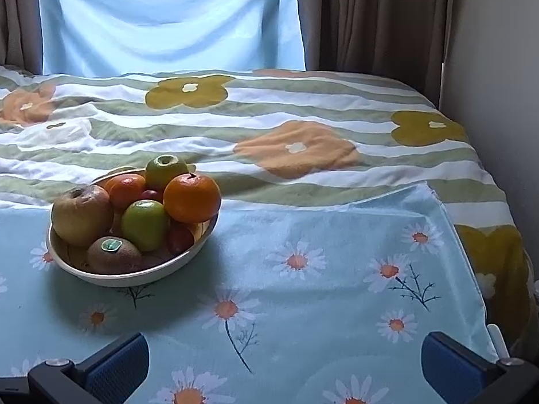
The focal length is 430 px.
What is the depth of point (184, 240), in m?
0.44
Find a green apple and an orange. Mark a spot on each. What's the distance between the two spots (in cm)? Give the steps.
Green apple: at (162, 168), depth ≈ 47.7 cm
Orange: at (191, 196), depth ≈ 43.5 cm
Gap in the image plane ≈ 5.8 cm
Depth gap = 47.7 − 43.5 = 4.2 cm
Total distance = √(gap in the image plane² + depth gap²) = √(5.8² + 4.2²) = 7.2 cm
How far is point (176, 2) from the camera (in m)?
1.50
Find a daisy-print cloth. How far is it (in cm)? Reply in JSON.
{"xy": [286, 338], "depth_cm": 38.1}
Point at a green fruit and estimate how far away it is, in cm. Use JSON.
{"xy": [143, 225], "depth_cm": 43.2}
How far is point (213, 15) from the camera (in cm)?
154.4
